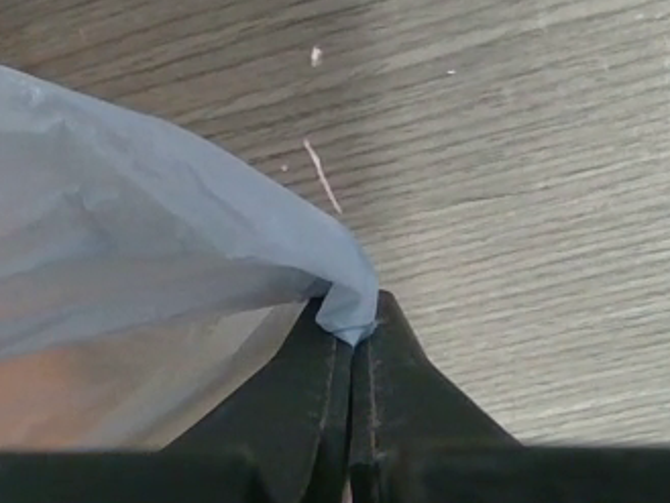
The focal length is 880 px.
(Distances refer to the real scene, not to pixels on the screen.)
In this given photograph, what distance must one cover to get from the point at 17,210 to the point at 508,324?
105 mm

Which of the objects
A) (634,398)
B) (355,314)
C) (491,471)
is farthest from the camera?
(634,398)

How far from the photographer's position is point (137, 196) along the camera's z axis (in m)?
0.173

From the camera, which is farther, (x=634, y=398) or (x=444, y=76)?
(x=634, y=398)

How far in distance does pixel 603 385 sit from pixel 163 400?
0.320 feet

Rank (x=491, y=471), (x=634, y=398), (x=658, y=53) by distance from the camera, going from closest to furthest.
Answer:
(x=491, y=471) < (x=658, y=53) < (x=634, y=398)

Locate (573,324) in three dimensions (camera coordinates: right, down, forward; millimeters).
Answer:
(51, 16, 188)

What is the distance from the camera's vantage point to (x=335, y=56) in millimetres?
171

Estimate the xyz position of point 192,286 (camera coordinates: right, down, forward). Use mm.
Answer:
(-27, 6, 172)

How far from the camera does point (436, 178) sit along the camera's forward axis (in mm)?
179

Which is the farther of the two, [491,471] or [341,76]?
[341,76]

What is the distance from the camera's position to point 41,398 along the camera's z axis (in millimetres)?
200

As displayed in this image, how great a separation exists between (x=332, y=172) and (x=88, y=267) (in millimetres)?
53

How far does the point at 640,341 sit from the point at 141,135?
4.44 inches

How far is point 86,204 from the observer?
0.177m

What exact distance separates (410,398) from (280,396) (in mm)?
14

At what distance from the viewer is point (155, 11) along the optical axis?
0.564 ft

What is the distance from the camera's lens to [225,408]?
0.310 ft

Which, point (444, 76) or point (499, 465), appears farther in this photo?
point (444, 76)

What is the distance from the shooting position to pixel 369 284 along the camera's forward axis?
0.148m

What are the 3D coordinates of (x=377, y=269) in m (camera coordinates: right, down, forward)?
(0.009, 0.004, 0.188)

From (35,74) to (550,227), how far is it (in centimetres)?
11.0

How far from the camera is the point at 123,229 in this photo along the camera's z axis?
0.176 m
